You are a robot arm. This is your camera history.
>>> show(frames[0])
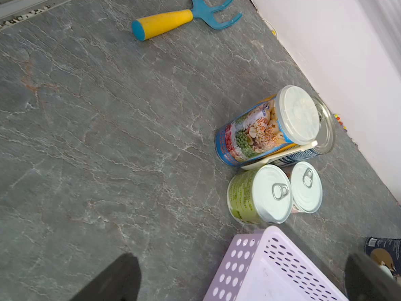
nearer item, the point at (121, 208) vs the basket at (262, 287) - the point at (121, 208)
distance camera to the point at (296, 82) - 0.490 metres
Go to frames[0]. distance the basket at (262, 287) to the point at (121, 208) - 0.225 metres
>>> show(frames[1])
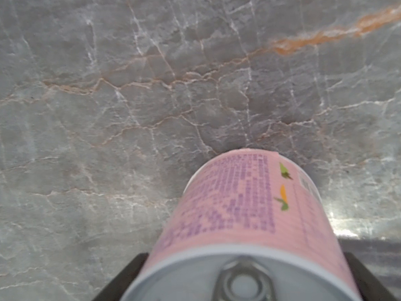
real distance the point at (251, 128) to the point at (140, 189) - 0.069 metres
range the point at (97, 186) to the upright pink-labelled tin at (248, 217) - 0.103 metres
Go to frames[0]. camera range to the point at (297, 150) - 0.258 metres
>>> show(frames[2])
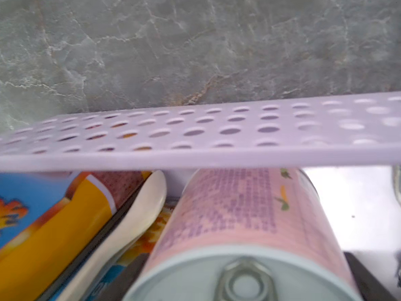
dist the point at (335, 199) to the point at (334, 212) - 0.010 metres
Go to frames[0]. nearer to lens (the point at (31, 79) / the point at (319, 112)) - the point at (31, 79)
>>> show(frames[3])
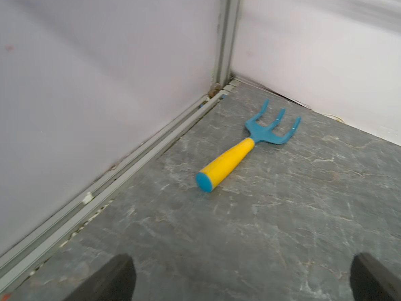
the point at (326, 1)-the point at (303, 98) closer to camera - the point at (326, 1)
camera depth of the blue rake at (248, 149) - 0.313 metres
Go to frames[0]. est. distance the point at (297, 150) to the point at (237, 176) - 0.108 metres
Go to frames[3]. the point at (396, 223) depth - 0.254 metres
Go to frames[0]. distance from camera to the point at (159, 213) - 0.296 metres
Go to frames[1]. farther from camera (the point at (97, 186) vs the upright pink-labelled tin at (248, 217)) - the point at (97, 186)
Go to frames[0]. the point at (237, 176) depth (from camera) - 0.342 metres
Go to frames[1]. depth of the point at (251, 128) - 0.106 metres
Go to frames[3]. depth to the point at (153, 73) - 0.346 metres
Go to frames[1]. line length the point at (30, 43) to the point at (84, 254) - 0.116 metres
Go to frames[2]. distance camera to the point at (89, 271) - 0.101 metres
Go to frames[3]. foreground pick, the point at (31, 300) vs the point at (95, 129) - the point at (31, 300)
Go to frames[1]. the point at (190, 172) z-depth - 0.122 metres
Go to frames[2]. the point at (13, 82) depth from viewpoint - 0.178 metres
